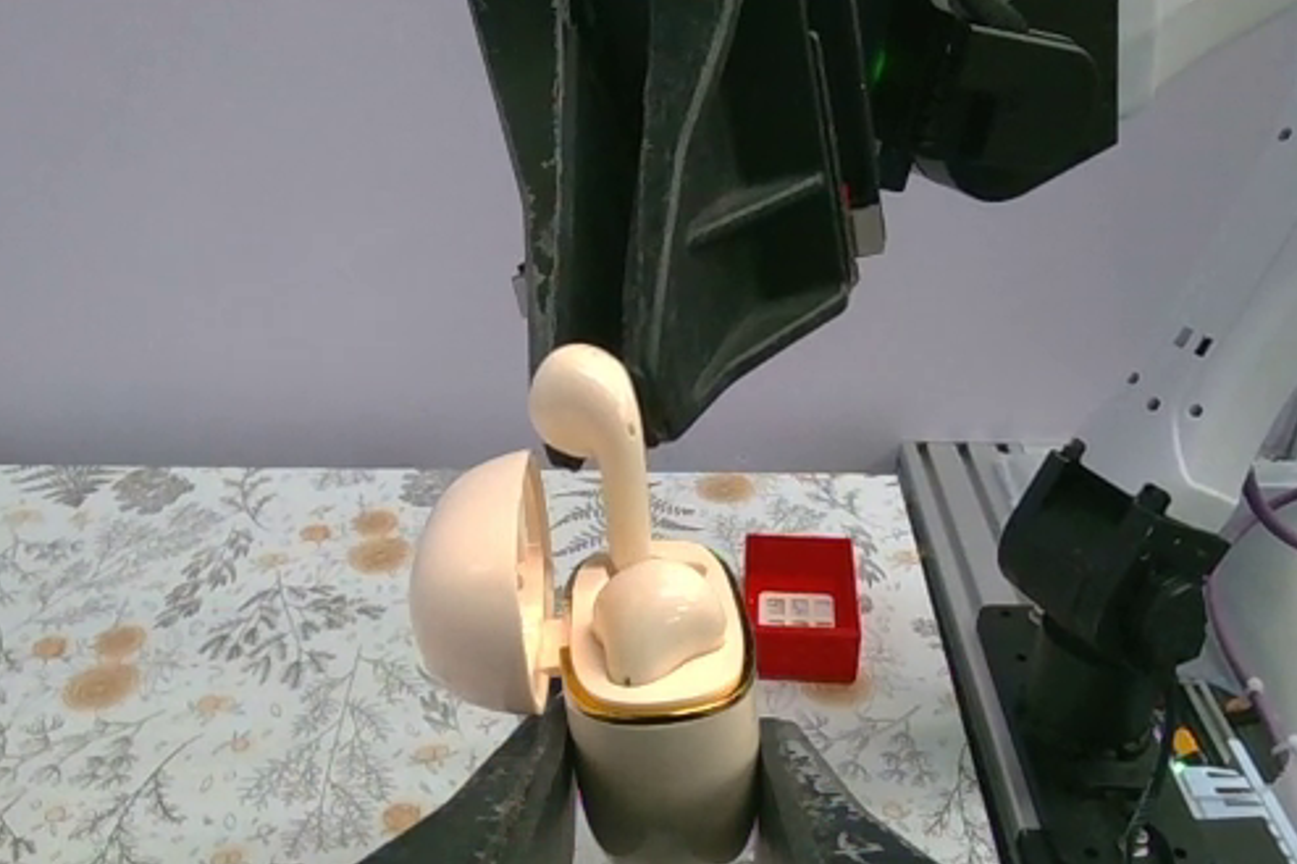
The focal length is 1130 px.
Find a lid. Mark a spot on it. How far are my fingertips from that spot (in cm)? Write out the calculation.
Where the fingertips would meet: pixel (660, 745), depth ≈ 14.9 cm
Lid: pixel (489, 642), depth ≈ 11.9 cm
Ahead = object depth − fingertip depth = 11.9 − 14.9 = -3.0 cm
Right of the fingertips ≈ -1.7 cm
Down from the fingertips ≈ -1.5 cm
Straight-line distance = √(ahead² + right² + down²) = √((-3.0)² + (-1.7)² + (-1.5)²) = 3.8 cm
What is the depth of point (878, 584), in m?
0.698
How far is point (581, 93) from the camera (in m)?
0.182
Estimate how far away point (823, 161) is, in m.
0.207
